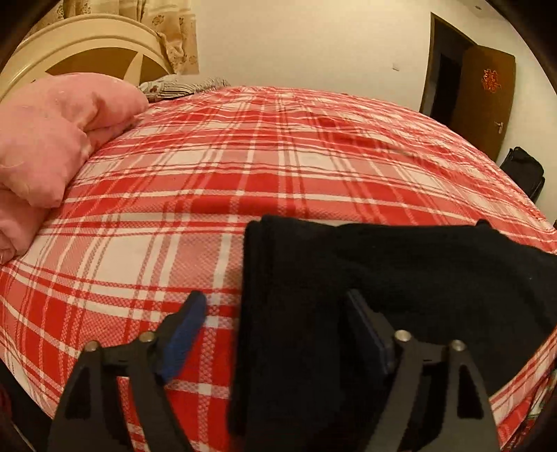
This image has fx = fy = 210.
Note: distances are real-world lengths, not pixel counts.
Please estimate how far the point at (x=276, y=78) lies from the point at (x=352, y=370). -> approximately 2285mm
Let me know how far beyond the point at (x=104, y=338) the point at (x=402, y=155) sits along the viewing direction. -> approximately 205mm
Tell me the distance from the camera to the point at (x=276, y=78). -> approximately 1675mm
